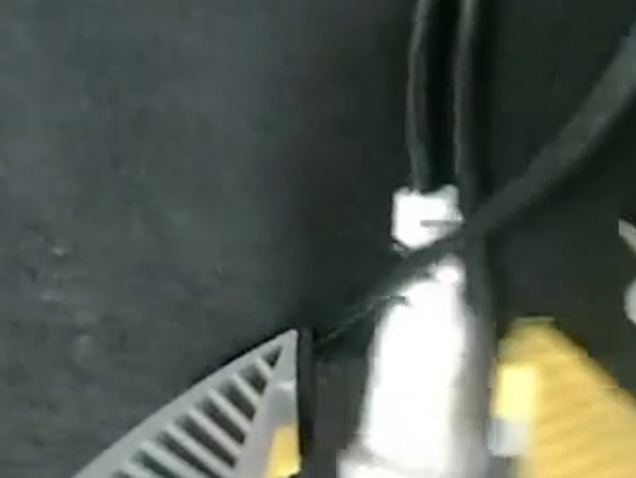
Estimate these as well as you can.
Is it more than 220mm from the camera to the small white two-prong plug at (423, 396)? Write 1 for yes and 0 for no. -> 0
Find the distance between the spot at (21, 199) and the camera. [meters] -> 0.105m.
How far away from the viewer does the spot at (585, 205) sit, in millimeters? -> 104mm.
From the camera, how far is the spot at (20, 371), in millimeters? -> 119mm.
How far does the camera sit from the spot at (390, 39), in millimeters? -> 94mm.
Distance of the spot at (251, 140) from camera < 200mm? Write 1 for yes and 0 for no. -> 1
